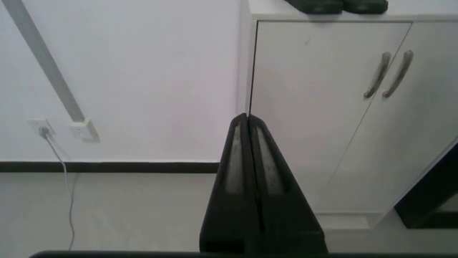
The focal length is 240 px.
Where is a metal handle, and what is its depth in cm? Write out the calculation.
Position in the image: (408, 58)
Edges: (386, 98), (411, 51)
Apparent size = sqrt((411 - 386)^2 + (98 - 51)^2) = 53 px
Actual size: about 8.6 cm
Depth = focal length * actual size / apparent size = 240 * 8.6 / 53 = 38.9 cm
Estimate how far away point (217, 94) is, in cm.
73.2
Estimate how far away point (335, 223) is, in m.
0.867
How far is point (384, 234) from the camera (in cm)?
85.1
